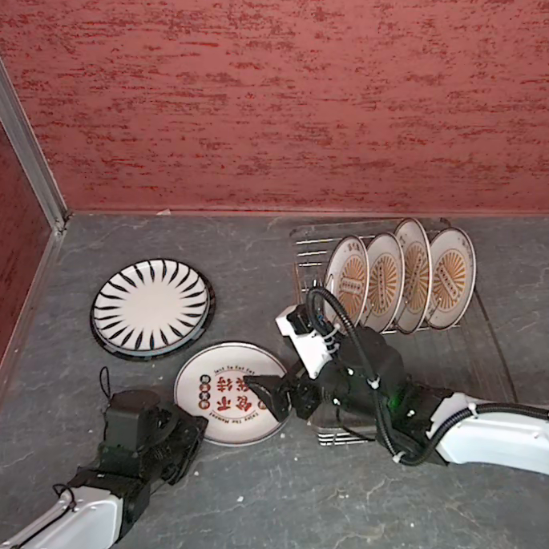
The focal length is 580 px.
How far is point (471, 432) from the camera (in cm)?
59.6
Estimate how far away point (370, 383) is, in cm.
64.1
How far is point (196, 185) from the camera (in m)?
1.226
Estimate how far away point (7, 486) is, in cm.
87.3
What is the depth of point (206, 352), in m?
0.995
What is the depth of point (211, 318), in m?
1.061
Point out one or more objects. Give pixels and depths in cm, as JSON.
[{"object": "brown rimmed cream plate", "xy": [137, 318], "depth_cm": 104.2}, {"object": "white blue striped plate", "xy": [151, 307], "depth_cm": 106.4}, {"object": "white rear sunburst plate", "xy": [454, 264], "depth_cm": 100.8}]
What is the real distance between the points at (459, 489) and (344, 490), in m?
0.175
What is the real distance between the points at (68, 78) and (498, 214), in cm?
90.4
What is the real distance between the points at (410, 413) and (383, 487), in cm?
25.7
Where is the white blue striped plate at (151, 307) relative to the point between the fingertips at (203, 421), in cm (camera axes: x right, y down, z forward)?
-12.3, -17.0, 15.3
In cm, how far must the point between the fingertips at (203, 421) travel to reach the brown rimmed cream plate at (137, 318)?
24.6
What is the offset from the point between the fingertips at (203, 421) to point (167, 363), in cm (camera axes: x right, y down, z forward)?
-7.8, -7.7, 9.3
